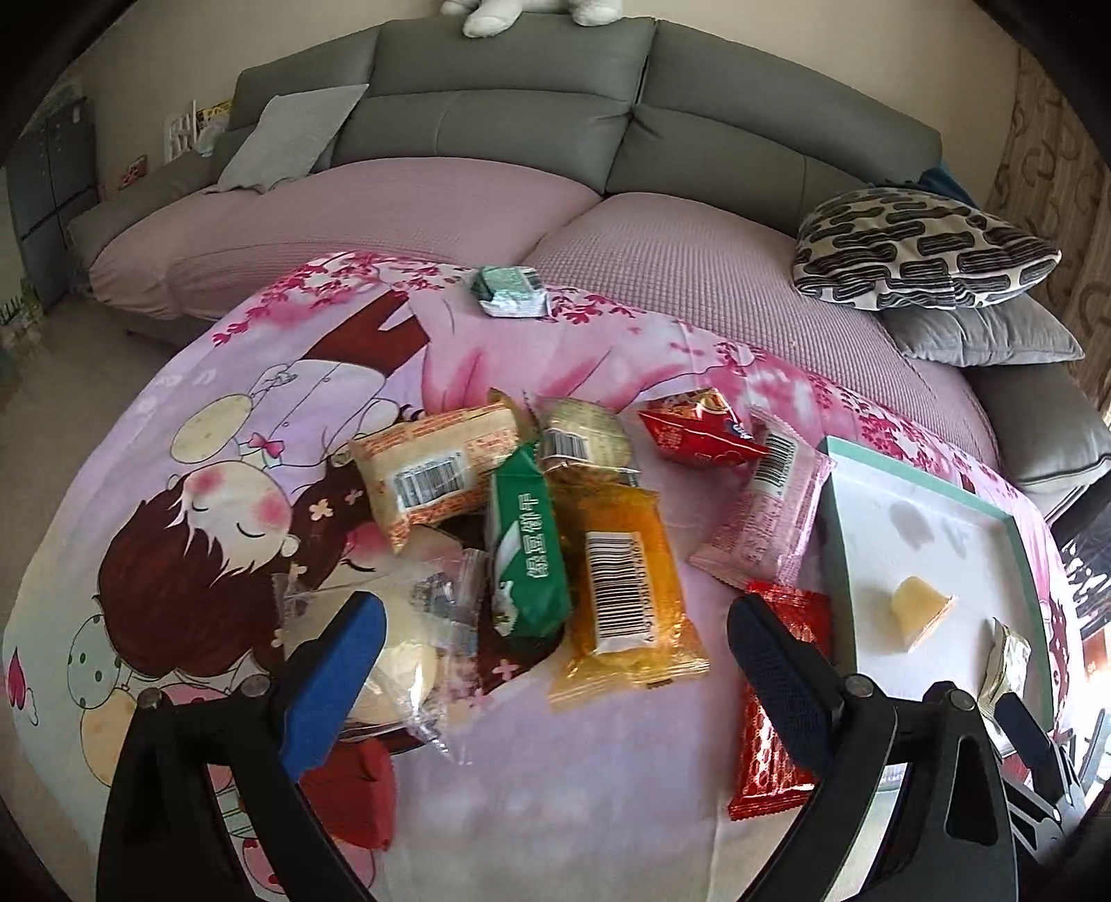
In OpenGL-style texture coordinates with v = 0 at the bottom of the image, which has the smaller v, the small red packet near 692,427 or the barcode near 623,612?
the barcode
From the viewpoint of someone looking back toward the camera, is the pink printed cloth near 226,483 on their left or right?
right
